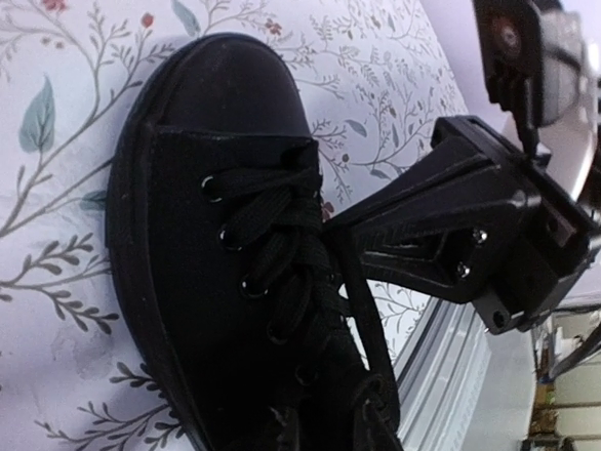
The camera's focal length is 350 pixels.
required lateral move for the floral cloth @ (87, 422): Left
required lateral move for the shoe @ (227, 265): Left
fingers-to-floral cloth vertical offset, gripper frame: Down by 0.3 inches
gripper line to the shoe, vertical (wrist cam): Up by 1.4 inches
